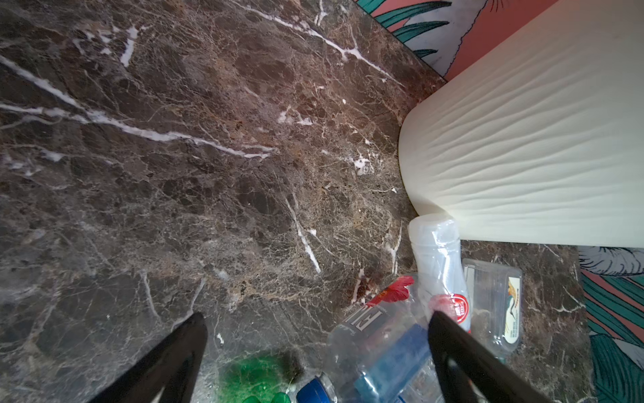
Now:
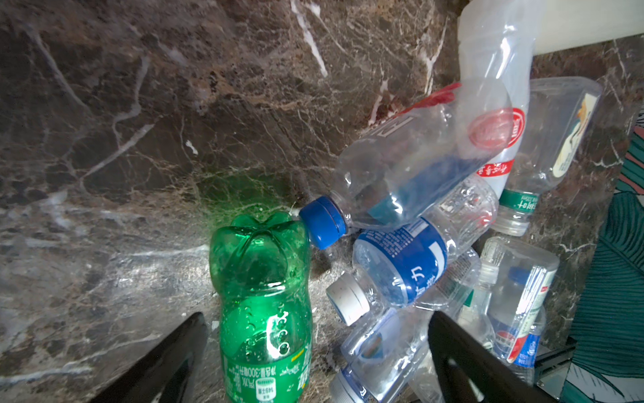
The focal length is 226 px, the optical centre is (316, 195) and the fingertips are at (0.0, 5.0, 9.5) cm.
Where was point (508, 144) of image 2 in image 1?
[460, 321]
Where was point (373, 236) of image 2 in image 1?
out of view
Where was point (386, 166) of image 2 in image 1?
[362, 358]
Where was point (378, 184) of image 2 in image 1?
[357, 376]
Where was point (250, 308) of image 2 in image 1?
out of view
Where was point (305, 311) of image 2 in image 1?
out of view
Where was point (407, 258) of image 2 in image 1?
out of view
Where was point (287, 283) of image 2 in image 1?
out of view
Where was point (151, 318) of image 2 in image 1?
out of view
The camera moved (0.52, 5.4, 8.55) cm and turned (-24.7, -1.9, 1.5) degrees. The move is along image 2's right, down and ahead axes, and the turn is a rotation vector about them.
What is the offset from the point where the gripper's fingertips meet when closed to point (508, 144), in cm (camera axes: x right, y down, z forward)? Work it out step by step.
Same point in image 1: (460, 321)
Lens distortion: small, but non-square pixels can throw off triangulation
Depth ≈ 20.3 cm
Right of the camera ≈ 17.4 cm
Down from the camera ≈ -4.3 cm
From the fingertips = (right, down, depth) - fingertips = (17.4, -4.3, 20.3) - (0.0, 5.0, 9.5) = (17.4, -9.3, 10.8) cm
If I closed now, would that point be between the fingertips? no
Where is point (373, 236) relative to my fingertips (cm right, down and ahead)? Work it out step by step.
Same point in image 1: out of view, so can't triangulate
Depth ≈ 17.7 cm
Right of the camera ≈ 4.5 cm
Down from the camera ≈ 3.0 cm
From the fingertips = (right, down, depth) - fingertips = (4.5, 3.0, 17.7) - (0.0, 5.0, 9.5) = (4.5, -2.0, 8.2) cm
If I closed now, would that point be between the fingertips? no
